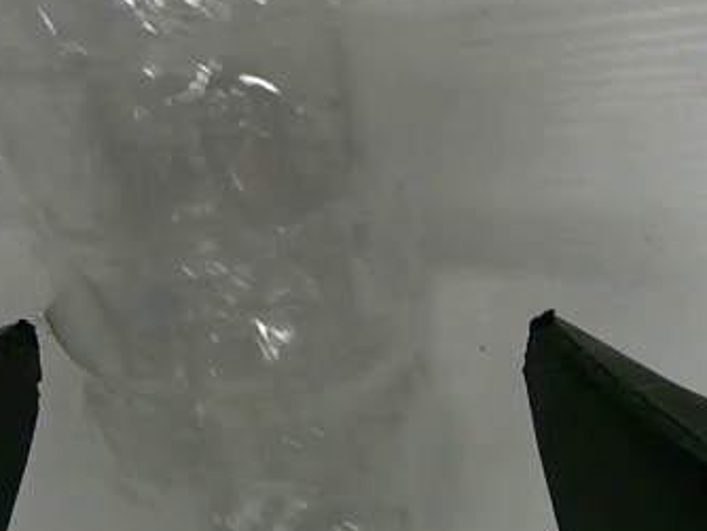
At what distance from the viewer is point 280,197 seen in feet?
0.561

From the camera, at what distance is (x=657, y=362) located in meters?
0.182

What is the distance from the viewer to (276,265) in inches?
6.96

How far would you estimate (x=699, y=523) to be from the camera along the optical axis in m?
0.085

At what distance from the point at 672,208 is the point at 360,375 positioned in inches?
2.91

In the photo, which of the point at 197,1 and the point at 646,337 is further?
the point at 646,337

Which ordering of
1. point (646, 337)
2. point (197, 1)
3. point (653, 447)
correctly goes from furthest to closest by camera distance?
point (646, 337)
point (197, 1)
point (653, 447)

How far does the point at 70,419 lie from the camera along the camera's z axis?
20.4cm

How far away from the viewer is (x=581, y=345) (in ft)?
0.417

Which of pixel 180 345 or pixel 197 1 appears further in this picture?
pixel 180 345

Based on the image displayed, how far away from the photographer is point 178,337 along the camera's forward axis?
183mm

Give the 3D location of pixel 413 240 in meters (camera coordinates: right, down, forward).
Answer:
(0.012, -0.005, 0.174)

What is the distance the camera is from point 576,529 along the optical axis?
12.5 cm

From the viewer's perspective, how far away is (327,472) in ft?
0.654

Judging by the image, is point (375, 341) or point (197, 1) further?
point (375, 341)

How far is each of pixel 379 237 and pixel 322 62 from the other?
0.038 m

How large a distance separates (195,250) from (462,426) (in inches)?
2.86

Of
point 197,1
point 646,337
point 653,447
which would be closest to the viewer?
point 653,447

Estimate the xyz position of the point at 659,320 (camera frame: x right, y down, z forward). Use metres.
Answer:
(0.063, 0.011, 0.177)

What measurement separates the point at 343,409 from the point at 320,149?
0.061 metres

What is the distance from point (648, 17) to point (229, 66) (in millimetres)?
78

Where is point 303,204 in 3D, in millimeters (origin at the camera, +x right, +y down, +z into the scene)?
(-10, -13, 172)

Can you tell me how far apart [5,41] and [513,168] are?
104mm
